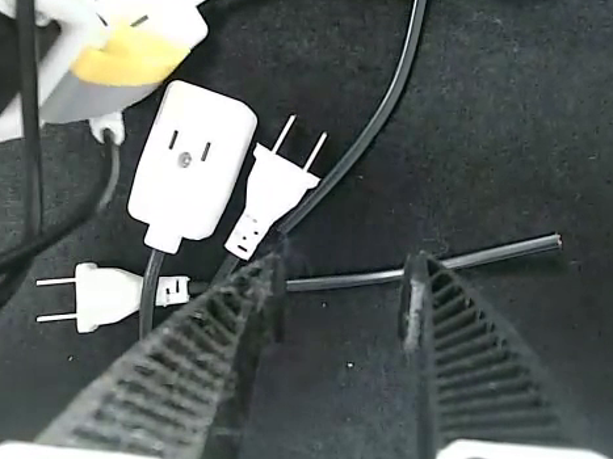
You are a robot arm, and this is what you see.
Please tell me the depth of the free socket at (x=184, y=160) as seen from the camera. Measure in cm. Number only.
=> 19.9
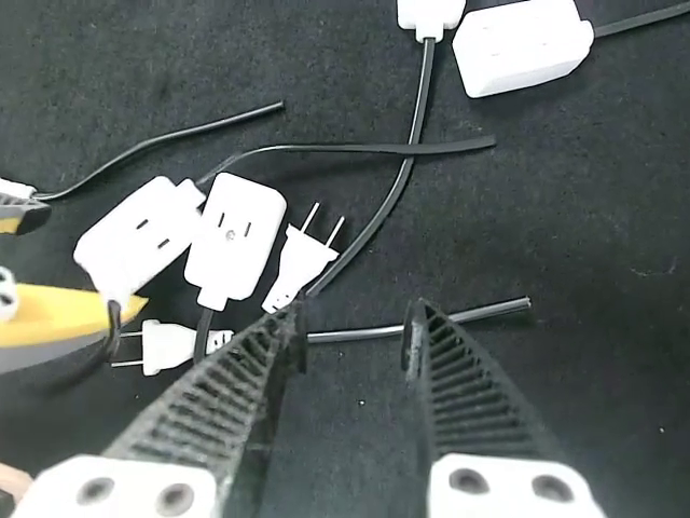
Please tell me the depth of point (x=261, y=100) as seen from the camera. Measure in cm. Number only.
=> 22.5
